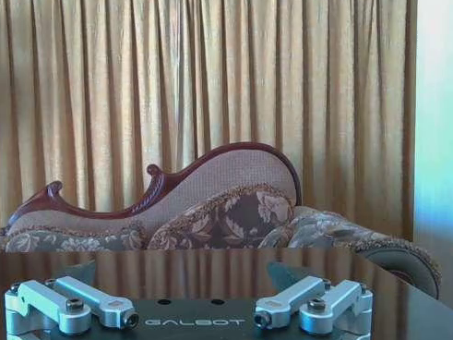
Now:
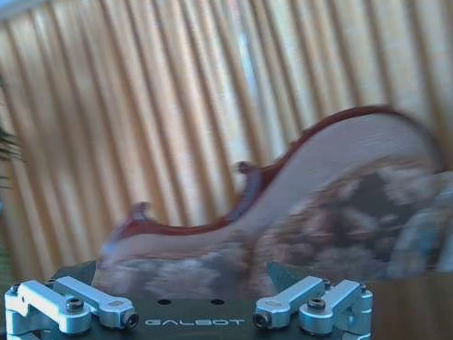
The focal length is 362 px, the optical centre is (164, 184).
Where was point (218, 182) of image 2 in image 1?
[129, 178]
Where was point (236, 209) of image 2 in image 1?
[140, 203]
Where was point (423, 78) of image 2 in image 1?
[303, 134]
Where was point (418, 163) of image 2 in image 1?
[282, 194]
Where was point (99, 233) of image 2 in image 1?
[3, 204]
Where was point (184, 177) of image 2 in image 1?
[99, 169]
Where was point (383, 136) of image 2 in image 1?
[264, 169]
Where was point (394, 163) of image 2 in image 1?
[266, 190]
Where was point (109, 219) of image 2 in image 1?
[18, 191]
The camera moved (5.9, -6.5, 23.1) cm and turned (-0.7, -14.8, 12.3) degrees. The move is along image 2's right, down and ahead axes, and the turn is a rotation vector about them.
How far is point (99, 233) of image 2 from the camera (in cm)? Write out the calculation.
Match in image 1: (3, 204)
Lens distortion: small
Without the rotation = (3, 204) rotated by (0.7, 14.8, -12.3) degrees = (112, 220)
Disparity in x = 112 - 99 = 13 px
Pixels from centre = 112 - 164 = -52 px
Depth = (focal length * move right - pixels from centre * move ahead) / disparity = (362 * 5.9 - (-52) * 23.1) / 13 = (2135.8 - (-1201.2)) / 13 = 3337 / 13 = 256.7 cm
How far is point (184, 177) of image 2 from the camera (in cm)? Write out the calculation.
Match in image 1: (99, 169)
Lens distortion: small
Without the rotation = (99, 169) rotated by (0.7, 14.8, -12.3) degrees = (190, 169)
Disparity in y = 169 - 177 = -8 px, too small to triangulate
Estimated depth: about 237.3 cm
